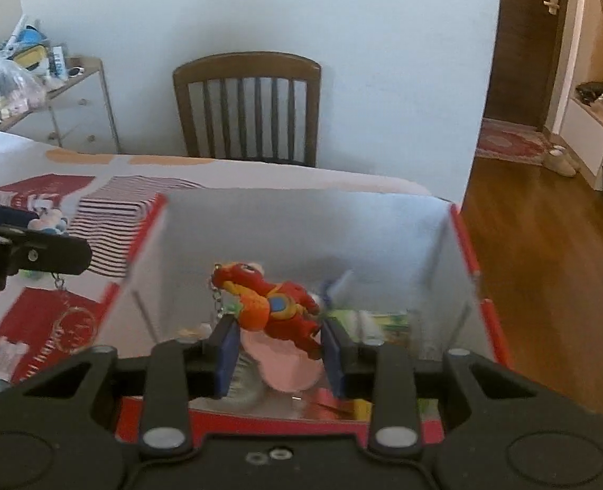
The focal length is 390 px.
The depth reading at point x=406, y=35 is 1.02 metres.
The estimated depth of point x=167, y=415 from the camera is 0.06 metres.
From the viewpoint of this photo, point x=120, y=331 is 0.27 metres away.
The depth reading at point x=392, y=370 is 0.08 metres.
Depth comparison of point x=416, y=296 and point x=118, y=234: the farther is point x=118, y=234.
